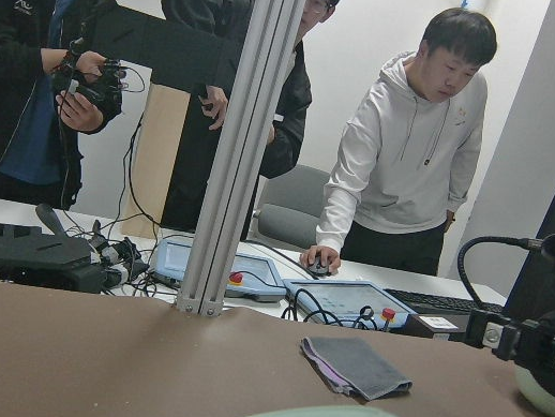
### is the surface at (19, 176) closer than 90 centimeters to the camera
No.

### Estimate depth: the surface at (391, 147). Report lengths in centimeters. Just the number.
161.8

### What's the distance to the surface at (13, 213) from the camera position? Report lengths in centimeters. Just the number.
120.7

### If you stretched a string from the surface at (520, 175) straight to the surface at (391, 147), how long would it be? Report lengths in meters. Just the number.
1.076

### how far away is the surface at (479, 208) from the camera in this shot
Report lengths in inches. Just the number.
92.9

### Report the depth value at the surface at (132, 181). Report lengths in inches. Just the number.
49.3

